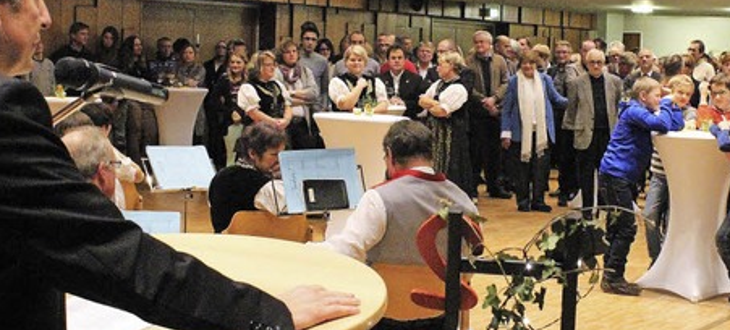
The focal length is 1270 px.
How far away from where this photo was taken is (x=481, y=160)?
39.1ft

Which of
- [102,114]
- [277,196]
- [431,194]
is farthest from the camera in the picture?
[102,114]

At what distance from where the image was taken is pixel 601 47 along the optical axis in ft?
44.4

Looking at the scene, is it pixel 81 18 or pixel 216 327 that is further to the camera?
pixel 81 18

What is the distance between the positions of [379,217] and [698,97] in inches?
294

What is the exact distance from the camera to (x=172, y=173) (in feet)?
19.3

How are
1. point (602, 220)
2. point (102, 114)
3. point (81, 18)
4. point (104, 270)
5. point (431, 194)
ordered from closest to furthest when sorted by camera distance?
point (104, 270), point (602, 220), point (431, 194), point (102, 114), point (81, 18)

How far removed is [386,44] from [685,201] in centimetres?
584

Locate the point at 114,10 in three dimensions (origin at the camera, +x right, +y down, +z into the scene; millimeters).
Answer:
(-2571, -1587, 13170)

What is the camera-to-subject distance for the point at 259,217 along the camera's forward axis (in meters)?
5.03

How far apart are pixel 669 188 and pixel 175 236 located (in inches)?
205

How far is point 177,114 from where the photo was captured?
12004 mm

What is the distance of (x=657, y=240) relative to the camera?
7.70m

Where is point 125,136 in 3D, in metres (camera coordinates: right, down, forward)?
(-2.23, -0.27, 11.98)

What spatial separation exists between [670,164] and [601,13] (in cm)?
1523

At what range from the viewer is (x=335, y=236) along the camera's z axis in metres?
4.14

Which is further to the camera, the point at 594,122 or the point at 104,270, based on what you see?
the point at 594,122

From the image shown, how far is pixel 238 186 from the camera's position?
537cm

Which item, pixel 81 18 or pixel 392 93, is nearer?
pixel 392 93

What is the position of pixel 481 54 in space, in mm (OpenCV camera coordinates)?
(1054, -1003, 11468)

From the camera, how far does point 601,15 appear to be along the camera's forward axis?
72.5 ft

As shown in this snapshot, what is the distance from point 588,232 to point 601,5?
15597mm

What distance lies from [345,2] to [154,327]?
1460 cm
